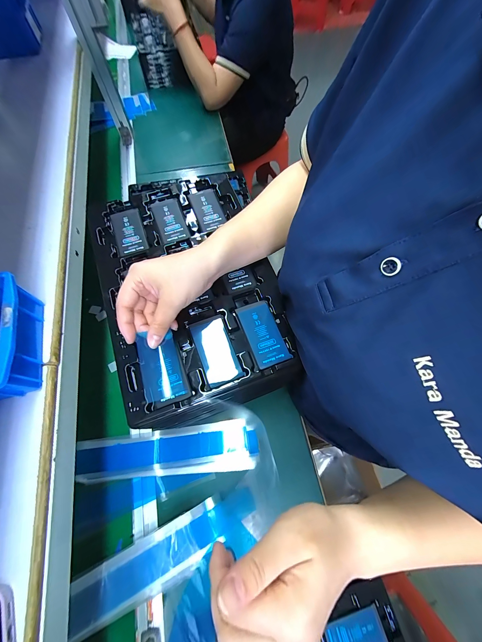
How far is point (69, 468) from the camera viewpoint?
1.142ft

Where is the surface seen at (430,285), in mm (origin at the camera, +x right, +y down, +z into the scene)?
(114, -22, 151)

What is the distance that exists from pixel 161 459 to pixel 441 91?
1.858 feet

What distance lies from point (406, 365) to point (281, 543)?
5.72 inches

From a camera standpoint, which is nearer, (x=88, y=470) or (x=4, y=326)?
(x=4, y=326)

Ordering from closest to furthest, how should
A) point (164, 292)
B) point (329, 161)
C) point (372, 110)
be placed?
point (372, 110) → point (329, 161) → point (164, 292)

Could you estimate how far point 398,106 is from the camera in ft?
0.522

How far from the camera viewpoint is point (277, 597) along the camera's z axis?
0.156 meters

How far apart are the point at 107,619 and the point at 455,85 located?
2.247 ft

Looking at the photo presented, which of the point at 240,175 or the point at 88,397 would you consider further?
the point at 240,175

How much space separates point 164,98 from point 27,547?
1.248 metres

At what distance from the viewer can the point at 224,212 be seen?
0.395 meters

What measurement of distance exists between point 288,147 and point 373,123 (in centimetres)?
124.2

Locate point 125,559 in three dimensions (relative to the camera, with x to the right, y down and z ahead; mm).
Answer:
(-181, 374, 393)

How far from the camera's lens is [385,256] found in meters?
0.165

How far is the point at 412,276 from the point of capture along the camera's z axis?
0.515ft

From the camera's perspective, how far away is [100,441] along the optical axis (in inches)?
18.77

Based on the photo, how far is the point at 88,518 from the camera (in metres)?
0.434

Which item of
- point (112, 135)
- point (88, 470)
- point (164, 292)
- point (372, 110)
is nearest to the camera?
point (372, 110)

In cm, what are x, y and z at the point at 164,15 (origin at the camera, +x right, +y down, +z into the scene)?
(-23.8, -94.7, 77.6)

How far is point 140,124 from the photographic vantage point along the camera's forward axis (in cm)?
87.0

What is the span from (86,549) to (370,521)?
1.555 feet
